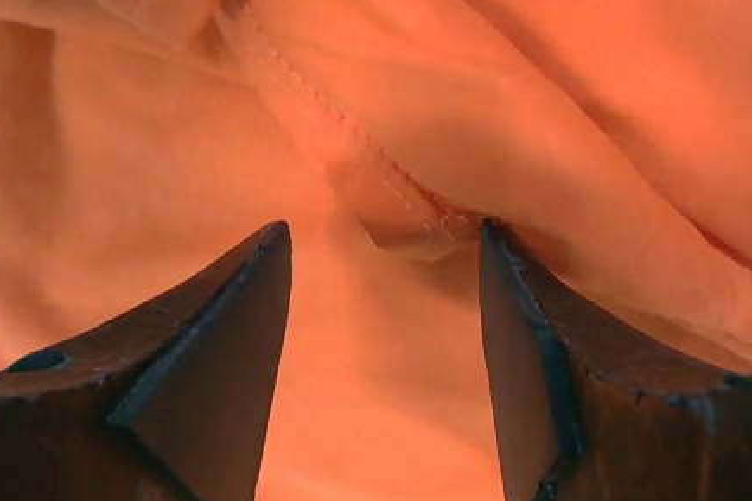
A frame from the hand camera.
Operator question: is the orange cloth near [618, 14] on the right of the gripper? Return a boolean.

true

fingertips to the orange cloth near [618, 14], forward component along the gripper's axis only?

0.023m

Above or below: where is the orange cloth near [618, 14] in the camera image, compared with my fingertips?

above

